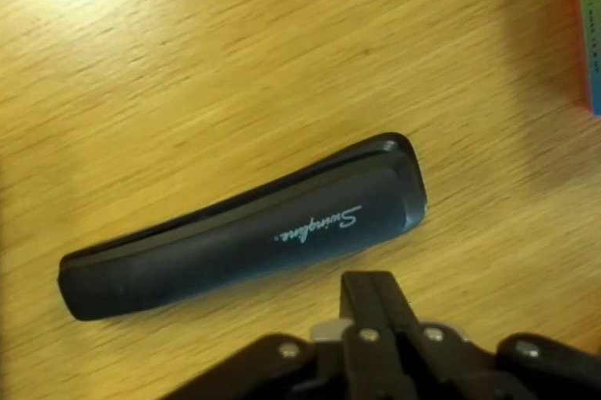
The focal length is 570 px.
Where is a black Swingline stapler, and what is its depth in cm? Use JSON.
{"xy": [241, 238], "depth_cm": 22.1}
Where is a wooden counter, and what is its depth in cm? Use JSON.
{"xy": [147, 121], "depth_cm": 26.2}
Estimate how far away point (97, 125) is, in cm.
26.2
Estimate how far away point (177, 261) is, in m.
0.23
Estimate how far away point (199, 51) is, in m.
0.26
